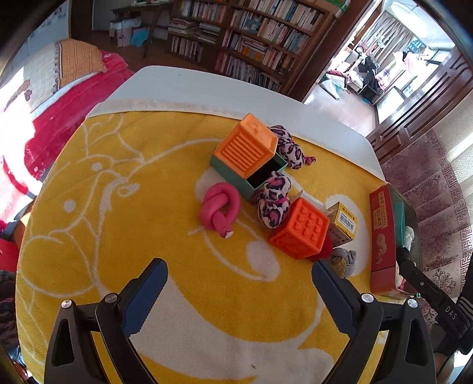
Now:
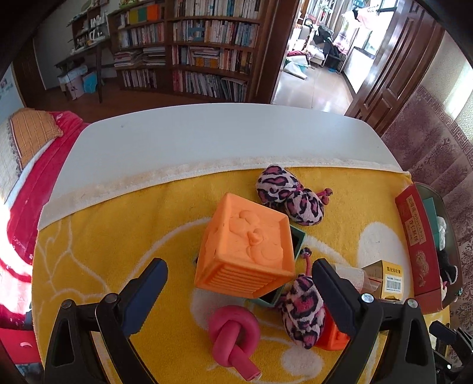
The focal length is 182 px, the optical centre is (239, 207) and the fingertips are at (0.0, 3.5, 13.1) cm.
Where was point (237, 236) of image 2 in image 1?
[249, 127]
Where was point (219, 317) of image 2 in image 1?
[215, 189]
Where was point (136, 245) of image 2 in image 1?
[173, 139]
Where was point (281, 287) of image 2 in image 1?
[262, 181]
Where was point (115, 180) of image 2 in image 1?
[169, 102]
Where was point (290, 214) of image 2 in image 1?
[281, 152]
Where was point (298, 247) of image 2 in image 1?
[279, 169]
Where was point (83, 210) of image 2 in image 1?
[137, 112]
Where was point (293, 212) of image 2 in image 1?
[283, 151]
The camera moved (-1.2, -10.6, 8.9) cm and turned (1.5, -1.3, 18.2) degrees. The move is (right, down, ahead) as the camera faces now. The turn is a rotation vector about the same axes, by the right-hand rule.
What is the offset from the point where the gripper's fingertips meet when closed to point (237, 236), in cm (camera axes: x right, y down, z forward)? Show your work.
Match in image 1: (249, 127)
Lens distortion: too large to triangulate
Depth by eye ≈ 10.7 cm
Right of the camera = (x - centre x) * depth / focal length = (237 - 239) * 10.7 / 182 = -0.1 cm
Down from the camera = (y - centre y) * depth / focal length = (236 - 207) * 10.7 / 182 = 1.7 cm
Offset = (right, down, depth) - fingertips = (-0.1, 1.7, 10.7) - (0.0, 3.5, 13.1) = (-0.1, -1.8, -2.4) cm
Between the fingers? no
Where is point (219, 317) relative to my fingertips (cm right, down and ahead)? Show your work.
Match in image 1: (215, 189)
Lens distortion: too large to triangulate
Depth by eye ≈ 13.6 cm
Right of the camera ≈ -1.7 cm
Down from the camera ≈ 9.5 cm
Offset = (right, down, depth) - fingertips = (-1.7, 9.5, 13.6) - (0.0, 3.5, 13.1) = (-1.7, 6.0, 0.5) cm
Between the fingers? no
